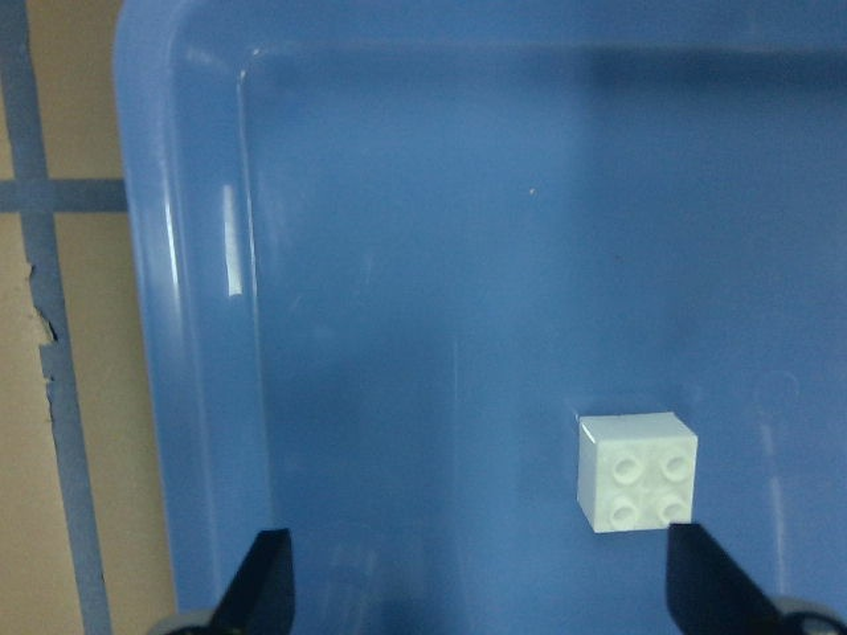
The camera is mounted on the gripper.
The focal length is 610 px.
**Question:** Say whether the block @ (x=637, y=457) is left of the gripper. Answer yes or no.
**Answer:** No

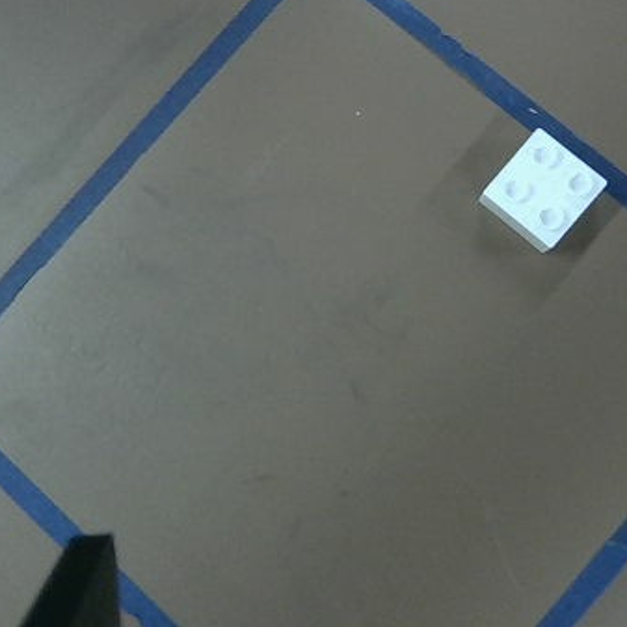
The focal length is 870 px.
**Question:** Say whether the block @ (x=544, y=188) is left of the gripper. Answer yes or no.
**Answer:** No

